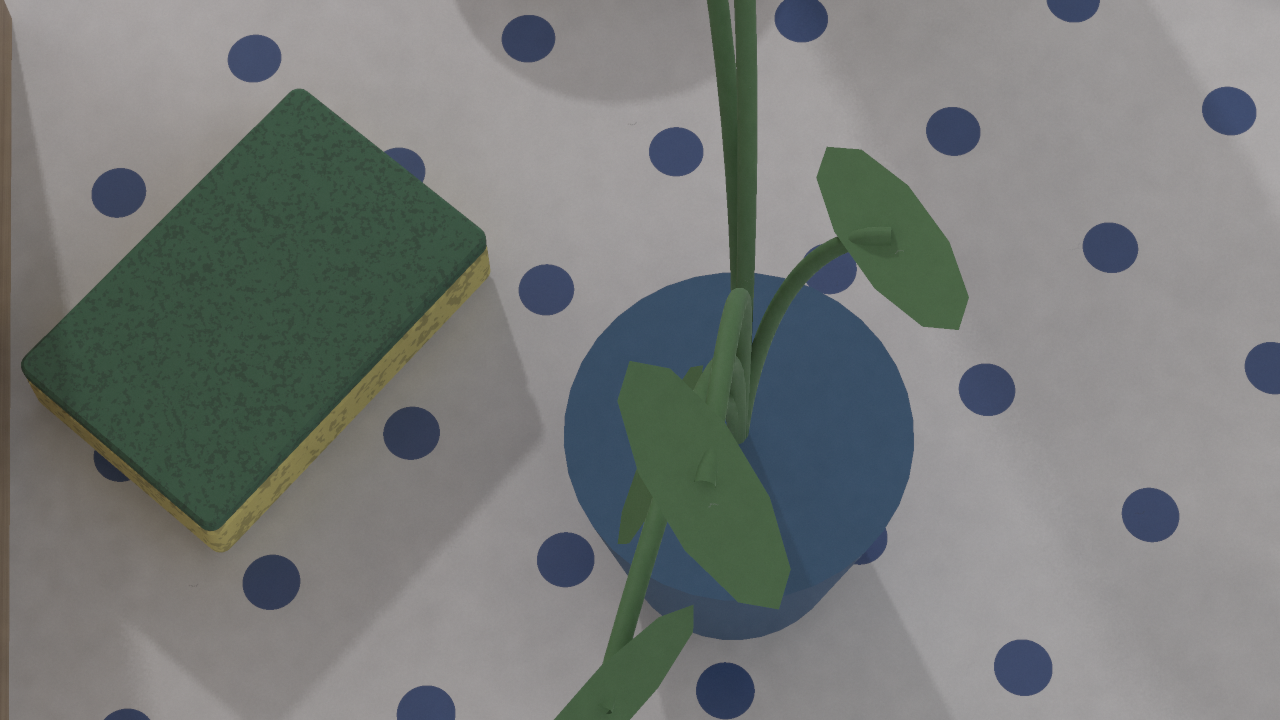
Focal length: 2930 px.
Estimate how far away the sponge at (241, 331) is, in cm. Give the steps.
Actual span ≈ 11.1 cm
Edges: (115, 465), (400, 165)
Span in the image = √((400 - 115)² + (465 - 165)²) = 414 px
Distance = focal length × actual span / span in the image = 2930 × 11.1 / 414 = 78.6 cm
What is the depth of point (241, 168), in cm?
79.3
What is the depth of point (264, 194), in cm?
79.0
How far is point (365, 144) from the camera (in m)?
0.795
